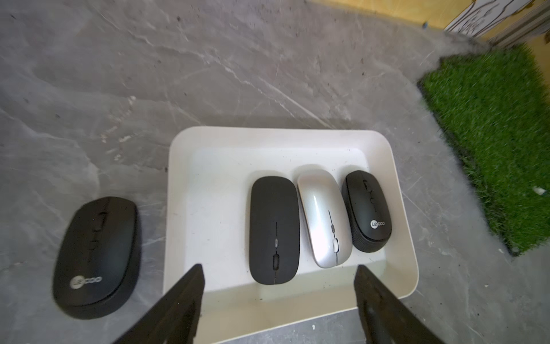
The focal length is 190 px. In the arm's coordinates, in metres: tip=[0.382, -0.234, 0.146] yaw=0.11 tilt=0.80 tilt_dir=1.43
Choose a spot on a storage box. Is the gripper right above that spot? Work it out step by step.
Storage box: pixel (208, 193)
Spot straight below the gripper: (248, 250)
Error right in the image: about -0.048 m
Error up in the image: about 0.059 m
Image right, in the arm's axes = (cos(yaw), sin(yaw)) = (cos(0.11), sin(0.11)) = (0.994, 0.110)
Image up, in the arm's axes = (-sin(yaw), cos(yaw)) = (-0.110, 0.994)
Move = error right * image right + error up * image up = -0.048 * (0.994, 0.110) + 0.059 * (-0.110, 0.994) = (-0.054, 0.053) m
New position = tip + move = (0.382, -0.234) + (-0.054, 0.053) = (0.328, -0.181) m
Distance to move = sqrt((-0.054)^2 + 0.053^2) = 0.076 m
Lined up (within 0.02 m)? 0.076 >= 0.02, so no
